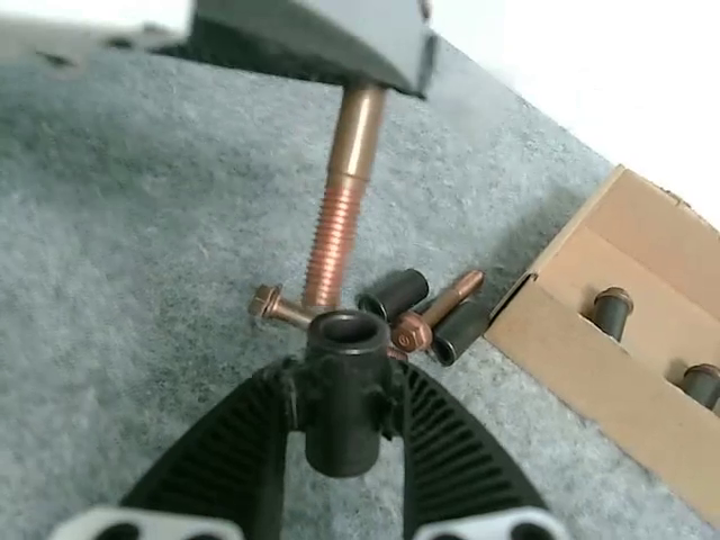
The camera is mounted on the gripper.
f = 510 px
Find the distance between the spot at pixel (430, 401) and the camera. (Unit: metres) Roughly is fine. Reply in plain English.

From where the picture was taken, the spot at pixel (430, 401) is about 0.11m away.

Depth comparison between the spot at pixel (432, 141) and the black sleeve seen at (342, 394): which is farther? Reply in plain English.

Comparing the black sleeve seen at (342, 394) and the spot at pixel (432, 141), the more distant object is the spot at pixel (432, 141).

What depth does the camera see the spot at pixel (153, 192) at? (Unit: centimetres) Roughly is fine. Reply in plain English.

From where the picture was taken, the spot at pixel (153, 192) is about 25cm away.

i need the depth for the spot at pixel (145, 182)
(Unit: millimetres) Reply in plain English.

Relative to the camera, the spot at pixel (145, 182) sits at a depth of 256mm.

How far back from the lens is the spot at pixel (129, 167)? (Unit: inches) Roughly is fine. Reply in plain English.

In this image, the depth of the spot at pixel (129, 167) is roughly 10in.

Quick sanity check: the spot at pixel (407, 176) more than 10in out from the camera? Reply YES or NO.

YES

